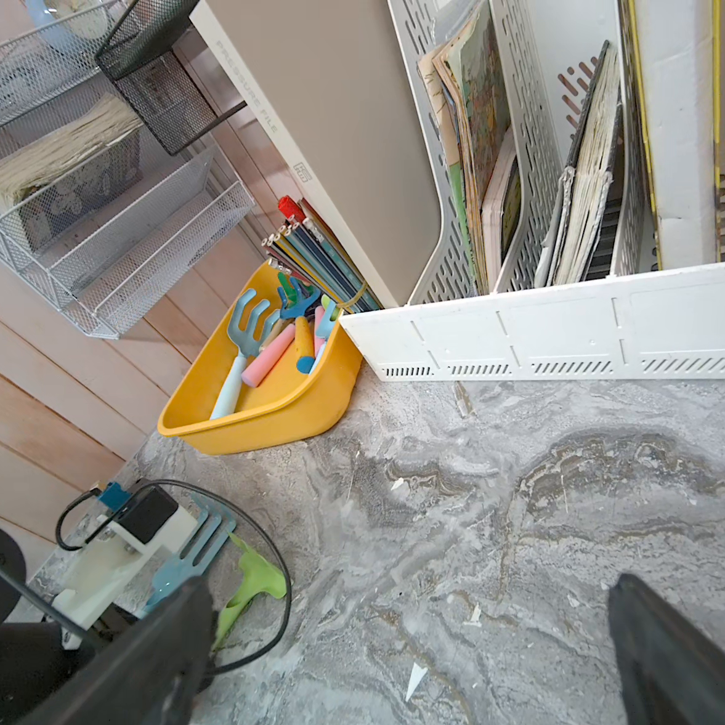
Query: For the yellow storage box at (296,404), the stationary target, which direction must the white slotted file organizer at (690,321) be moved horizontally in the image?
Result: left
Query: does moving the yellow storage box at (296,404) to the white slotted file organizer at (690,321) mean bringing it closer to the camera or farther from the camera?
Result: closer
